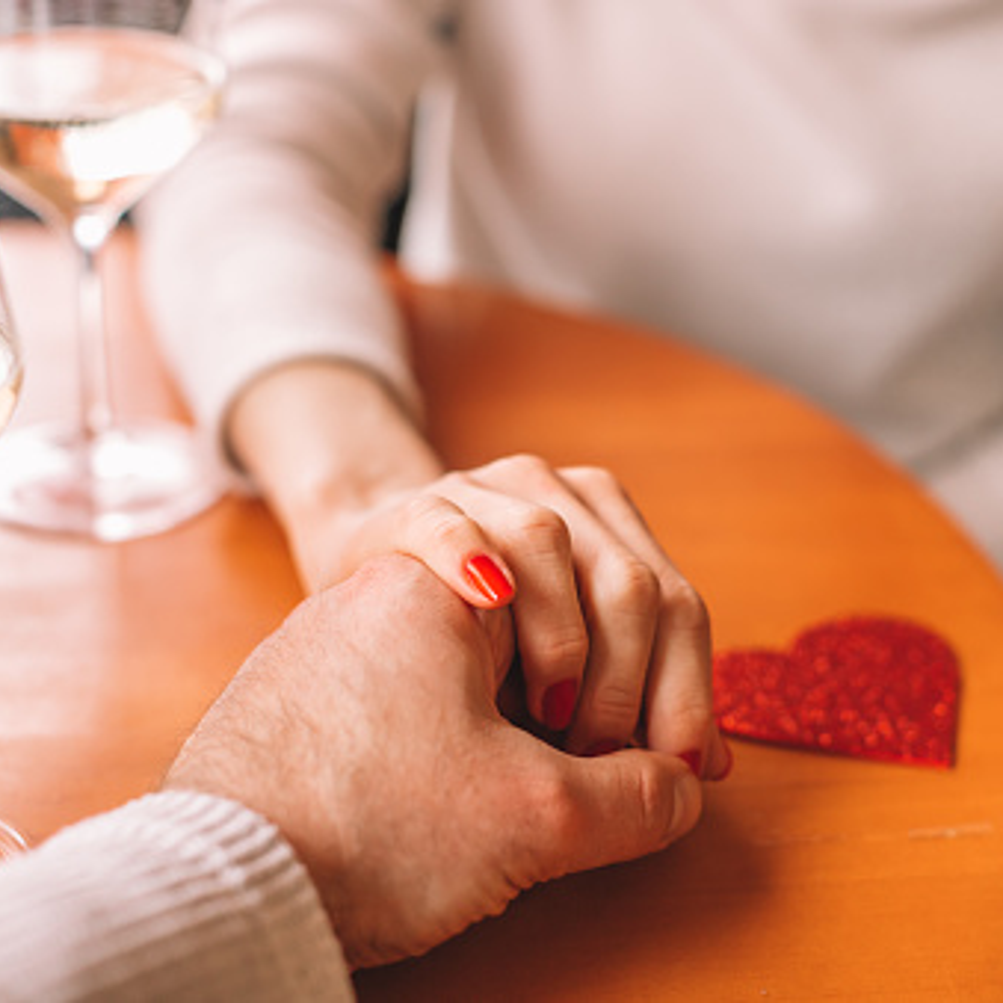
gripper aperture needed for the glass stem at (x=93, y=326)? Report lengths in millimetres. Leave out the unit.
8
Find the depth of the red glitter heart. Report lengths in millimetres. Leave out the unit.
667
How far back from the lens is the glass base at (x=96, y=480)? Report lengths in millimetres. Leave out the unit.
749
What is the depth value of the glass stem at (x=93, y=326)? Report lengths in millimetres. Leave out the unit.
764
